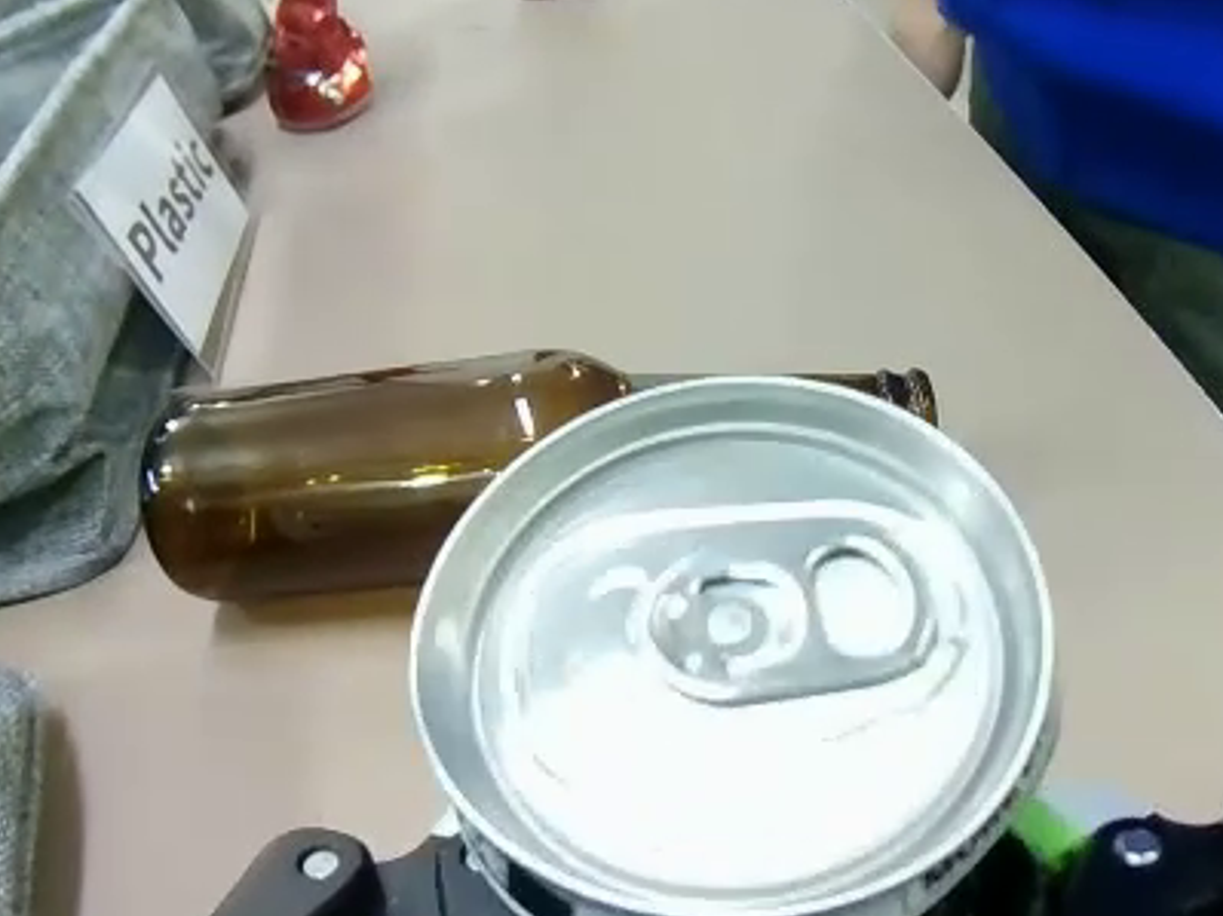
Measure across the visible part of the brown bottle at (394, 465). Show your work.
True span ≈ 5.2 cm
Edges: (384, 371), (408, 584)
Span in the image = √((408 - 384)² + (584 - 371)²) = 214 px
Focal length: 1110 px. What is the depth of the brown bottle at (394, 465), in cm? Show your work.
Distance from the camera = focal length × true span / span in the image = 1110 × 5.2 / 214 = 27.0 cm
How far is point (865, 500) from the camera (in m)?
0.104
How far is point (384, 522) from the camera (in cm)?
24.8
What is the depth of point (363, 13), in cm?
63.5
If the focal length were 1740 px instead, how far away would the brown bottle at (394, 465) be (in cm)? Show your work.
Distance from the camera = focal length × true span / span in the image = 1740 × 5.2 / 214 = 42.3 cm
